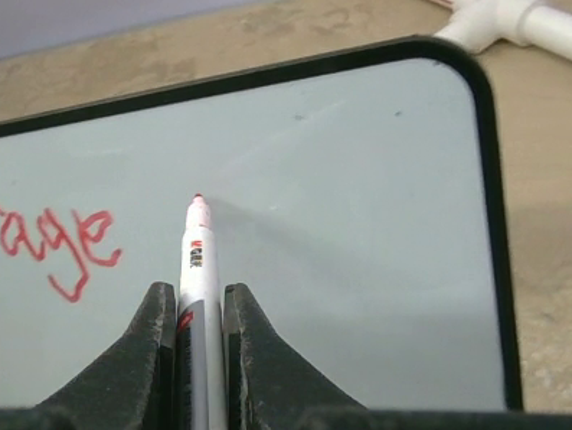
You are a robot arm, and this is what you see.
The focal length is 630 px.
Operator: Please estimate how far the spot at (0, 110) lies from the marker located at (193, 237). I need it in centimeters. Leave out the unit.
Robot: 61.8
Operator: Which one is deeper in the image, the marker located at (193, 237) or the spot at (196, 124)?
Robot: spot at (196, 124)
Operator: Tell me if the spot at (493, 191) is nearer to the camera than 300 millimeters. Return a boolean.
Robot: True
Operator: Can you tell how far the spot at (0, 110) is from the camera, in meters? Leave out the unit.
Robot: 0.696
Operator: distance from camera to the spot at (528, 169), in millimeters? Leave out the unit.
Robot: 400
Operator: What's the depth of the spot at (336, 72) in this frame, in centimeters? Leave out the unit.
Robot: 18.6
